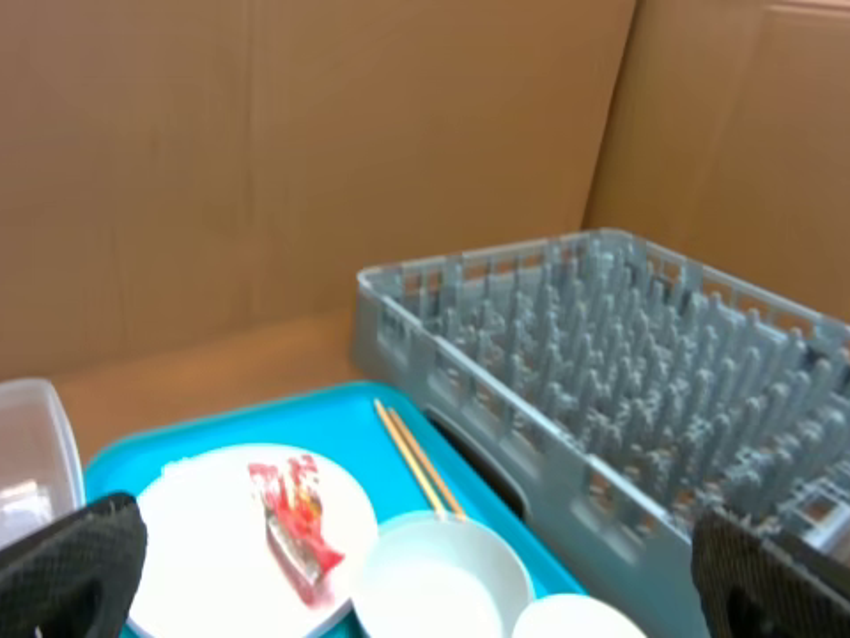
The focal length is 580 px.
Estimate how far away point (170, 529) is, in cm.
42.3
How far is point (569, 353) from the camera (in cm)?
72.5
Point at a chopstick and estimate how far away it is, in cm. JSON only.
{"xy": [409, 449], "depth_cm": 55.4}
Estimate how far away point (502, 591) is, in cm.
41.2
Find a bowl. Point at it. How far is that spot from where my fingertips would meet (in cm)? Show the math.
Where the fingertips would meet: pixel (415, 524), depth ≈ 9.5 cm
Bowl: pixel (445, 585), depth ≈ 42.2 cm
Forward = object depth - fingertip depth = 42.2 - 9.5 = 32.7 cm
Right of the fingertips ≈ 1.8 cm
Down from the fingertips ≈ 16.1 cm
Total distance = √(forward² + right² + down²) = √(32.7² + 1.8² + 16.1²) = 36.5 cm
